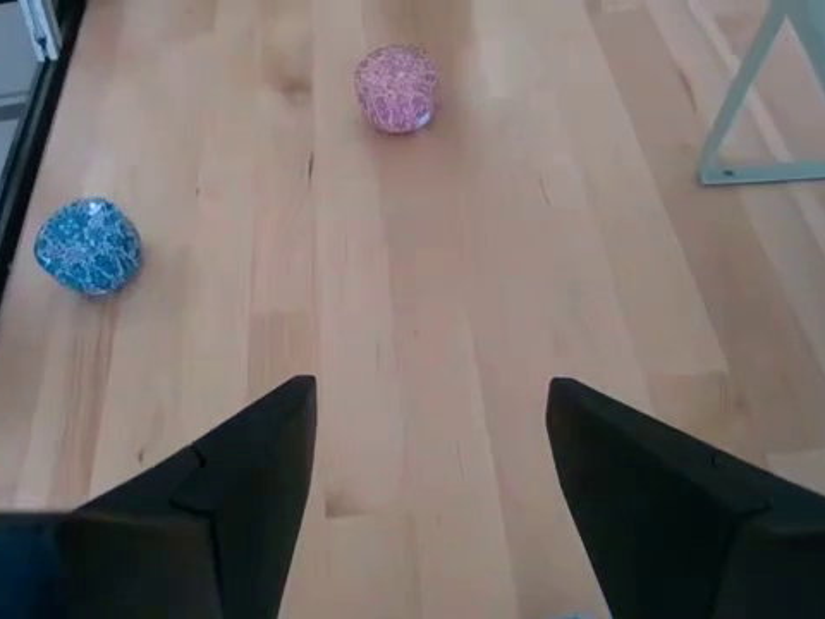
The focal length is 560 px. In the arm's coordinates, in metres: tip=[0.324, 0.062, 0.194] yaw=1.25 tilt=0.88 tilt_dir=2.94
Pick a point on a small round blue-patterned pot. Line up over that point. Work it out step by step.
Small round blue-patterned pot: pixel (88, 238)
Going straight down, the gripper lands at: (463, 535)
Offset right in the image ≈ -0.230 m
Offset up in the image ≈ 0.180 m
Image right, in the arm's axes = (cos(yaw), sin(yaw)) = (cos(1.25), sin(1.25)) = (0.315, 0.949)
Image up, in the arm's axes = (-sin(yaw), cos(yaw)) = (-0.949, 0.315)
Move = offset right * image right + offset up * image up = -0.230 * (0.315, 0.949) + 0.180 * (-0.949, 0.315) = (-0.243, -0.162) m
Goal = tip + move = (0.324, 0.062) + (-0.243, -0.162) = (0.081, -0.100) m
Distance to move = sqrt((-0.243)^2 + (-0.162)^2) = 0.292 m
Lined up already (within 0.02 m)? 0.292 >= 0.02, so no
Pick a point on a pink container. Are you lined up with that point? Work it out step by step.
Pink container: pixel (397, 71)
Going straight down, the gripper lands at: (463, 535)
Offset right in the image ≈ -0.025 m
Offset up in the image ≈ 0.307 m
Image right, in the arm's axes = (cos(yaw), sin(yaw)) = (cos(1.25), sin(1.25)) = (0.315, 0.949)
Image up, in the arm's axes = (-sin(yaw), cos(yaw)) = (-0.949, 0.315)
Move = offset right * image right + offset up * image up = -0.025 * (0.315, 0.949) + 0.307 * (-0.949, 0.315) = (-0.299, 0.073) m
Goal = tip + move = (0.324, 0.062) + (-0.299, 0.073) = (0.025, 0.135) m
Distance to move = sqrt((-0.299)^2 + 0.073^2) = 0.308 m
Lined up (within 0.02 m)? 0.308 >= 0.02, so no
